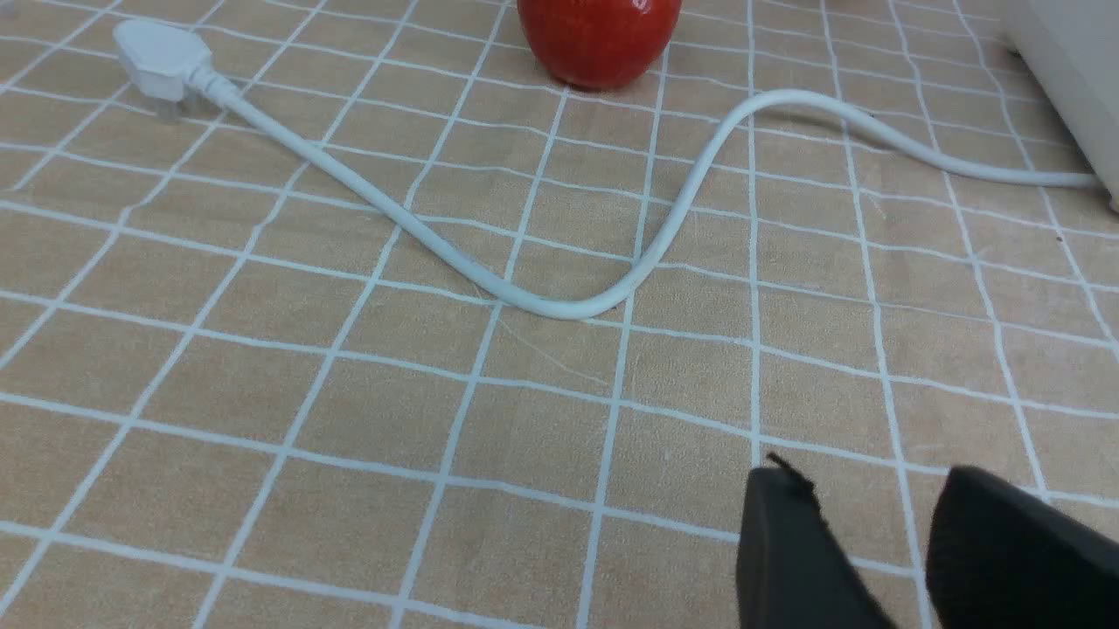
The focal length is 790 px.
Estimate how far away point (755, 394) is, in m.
0.27
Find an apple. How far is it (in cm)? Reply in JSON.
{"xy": [596, 38], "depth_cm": 35.7}
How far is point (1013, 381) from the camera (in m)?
0.30
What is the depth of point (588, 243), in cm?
30.7
